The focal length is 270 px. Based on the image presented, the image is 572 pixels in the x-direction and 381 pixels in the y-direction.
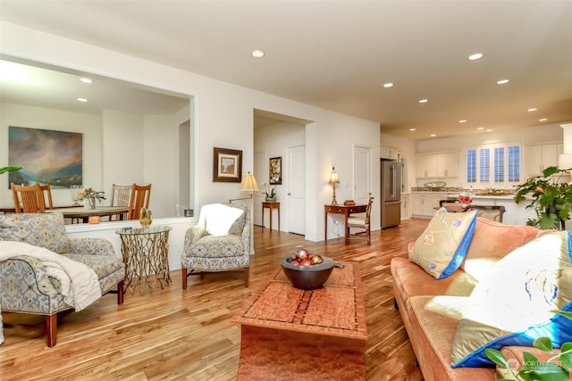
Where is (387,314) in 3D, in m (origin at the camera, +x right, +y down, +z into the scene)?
(0.87, 1.06, 2.28)

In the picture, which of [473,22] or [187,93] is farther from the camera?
[187,93]

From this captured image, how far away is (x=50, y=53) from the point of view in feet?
8.84

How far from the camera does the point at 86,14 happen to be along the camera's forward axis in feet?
7.87

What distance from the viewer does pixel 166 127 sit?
5641 mm

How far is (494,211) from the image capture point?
4.54 m

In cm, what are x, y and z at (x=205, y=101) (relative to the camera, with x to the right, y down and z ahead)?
(-114, -126, 375)

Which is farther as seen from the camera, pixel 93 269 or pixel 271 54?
pixel 271 54

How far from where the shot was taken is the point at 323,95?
450 centimetres

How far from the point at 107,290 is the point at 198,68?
277 cm

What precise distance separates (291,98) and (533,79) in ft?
11.7

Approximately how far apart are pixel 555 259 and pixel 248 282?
2.50 metres

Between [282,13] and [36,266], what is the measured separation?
2.71m

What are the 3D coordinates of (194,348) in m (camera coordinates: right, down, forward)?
(-0.62, 1.08, 1.81)

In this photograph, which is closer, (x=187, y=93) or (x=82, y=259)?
(x=82, y=259)

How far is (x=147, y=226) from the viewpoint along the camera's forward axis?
306 cm

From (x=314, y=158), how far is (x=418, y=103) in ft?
7.12

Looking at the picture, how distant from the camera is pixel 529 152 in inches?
273

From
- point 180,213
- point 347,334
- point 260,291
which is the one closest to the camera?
point 347,334

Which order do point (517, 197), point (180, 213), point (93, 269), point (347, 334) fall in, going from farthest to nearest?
point (180, 213), point (517, 197), point (93, 269), point (347, 334)

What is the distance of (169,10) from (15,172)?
4528 mm

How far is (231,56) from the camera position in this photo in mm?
3160

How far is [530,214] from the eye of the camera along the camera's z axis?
5031mm
